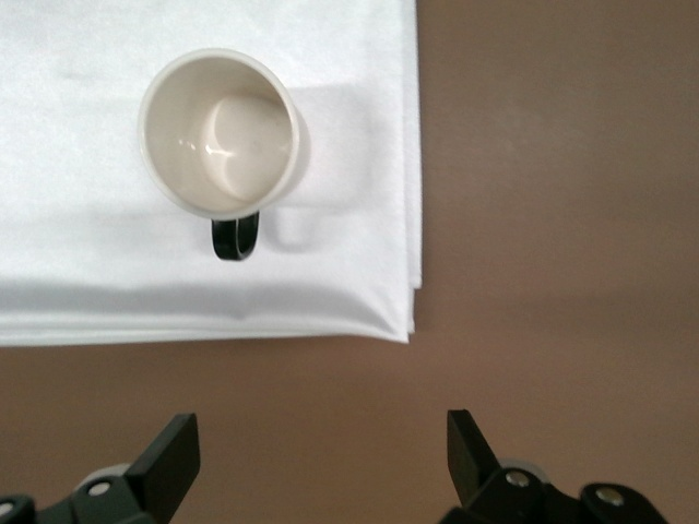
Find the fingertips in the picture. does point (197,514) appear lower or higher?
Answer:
lower
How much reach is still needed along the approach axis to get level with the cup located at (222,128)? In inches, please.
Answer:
6.9 inches
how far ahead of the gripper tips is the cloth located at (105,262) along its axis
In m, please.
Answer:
0.183 metres
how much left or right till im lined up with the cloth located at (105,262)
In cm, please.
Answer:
18.7 centimetres to the left
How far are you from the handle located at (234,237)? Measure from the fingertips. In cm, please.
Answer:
15.4 centimetres
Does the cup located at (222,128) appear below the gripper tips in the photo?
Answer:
no
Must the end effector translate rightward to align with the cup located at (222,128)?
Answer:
no
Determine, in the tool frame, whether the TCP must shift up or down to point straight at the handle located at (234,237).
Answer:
up
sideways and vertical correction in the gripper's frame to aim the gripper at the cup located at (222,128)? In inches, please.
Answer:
3.4 inches to the left, 5.7 inches up
